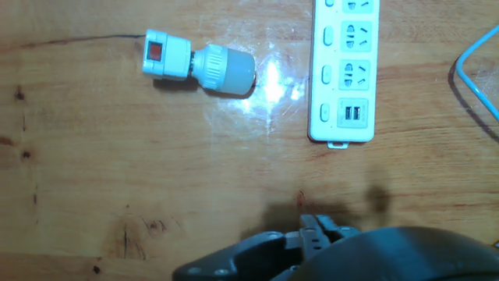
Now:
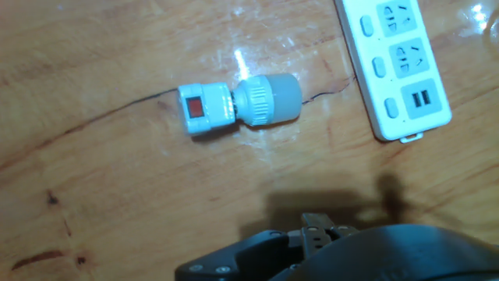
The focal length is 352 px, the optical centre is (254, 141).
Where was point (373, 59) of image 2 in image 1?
[324, 66]
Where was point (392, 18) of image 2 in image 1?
[352, 36]
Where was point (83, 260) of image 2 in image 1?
[28, 155]
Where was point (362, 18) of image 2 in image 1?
[326, 28]
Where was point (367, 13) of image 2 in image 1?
[332, 25]
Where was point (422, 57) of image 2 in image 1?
[366, 78]
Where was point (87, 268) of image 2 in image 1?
[29, 163]
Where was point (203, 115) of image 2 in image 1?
[159, 60]
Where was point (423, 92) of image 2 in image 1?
[356, 108]
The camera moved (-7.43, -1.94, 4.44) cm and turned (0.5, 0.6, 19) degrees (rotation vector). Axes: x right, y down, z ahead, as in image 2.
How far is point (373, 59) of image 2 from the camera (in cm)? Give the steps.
Same point in image 1: (324, 66)
Lens distortion: small
Without the rotation = (324, 66) rotated by (-0.5, -0.6, -19) degrees = (293, 51)
Shift in x = 293 - 373 = -80 px
Pixels from centre = 293 - 254 = 39 px
Depth = (focal length * move right - pixels from centre * move ahead) / shift = (352 * (-7.43) - 39 * 4.44) / (-80) = (-2615.36 - 173.16) / (-80) = -2788.52 / (-80) = 34.9 cm
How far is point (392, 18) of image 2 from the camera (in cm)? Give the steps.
Same point in image 1: (352, 36)
Lens distortion: small
Without the rotation = (352, 36) rotated by (-0.5, -0.6, -19) degrees = (309, 14)
Shift in x = 309 - 392 = -83 px
Pixels from centre = 309 - 254 = 55 px
Depth = (focal length * move right - pixels from centre * move ahead) / shift = (352 * (-7.43) - 55 * 4.44) / (-83) = (-2615.36 - 244.2) / (-83) = -2859.56 / (-83) = 34.5 cm
